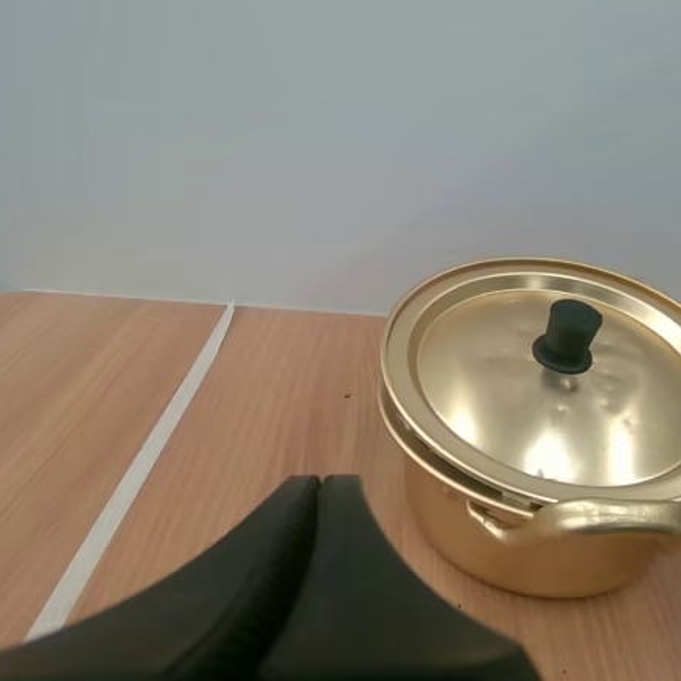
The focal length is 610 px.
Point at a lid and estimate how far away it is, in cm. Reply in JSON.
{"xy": [558, 380], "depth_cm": 26.9}
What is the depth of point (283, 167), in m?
0.439
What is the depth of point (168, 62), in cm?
40.4
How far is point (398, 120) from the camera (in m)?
0.417
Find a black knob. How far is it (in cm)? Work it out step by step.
Pixel: (562, 349)
Edge pixels: (554, 369), (586, 303)
Size in the image = sqrt((586 - 554)^2 + (369 - 303)^2) = 73 px
True size: about 3.2 cm
Depth = focal length * true size / size in the image = 610 * 3.2 / 73 = 26.7 cm
